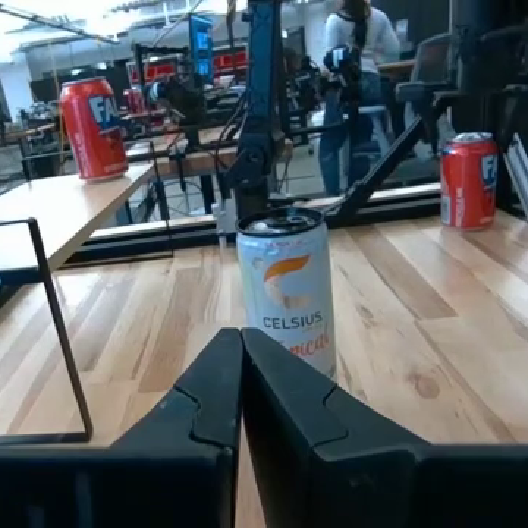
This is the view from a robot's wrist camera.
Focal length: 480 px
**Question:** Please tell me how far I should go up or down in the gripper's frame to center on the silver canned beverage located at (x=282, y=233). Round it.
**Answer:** down by 0.02 m

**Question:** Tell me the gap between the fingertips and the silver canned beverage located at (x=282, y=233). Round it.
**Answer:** 0.18 m

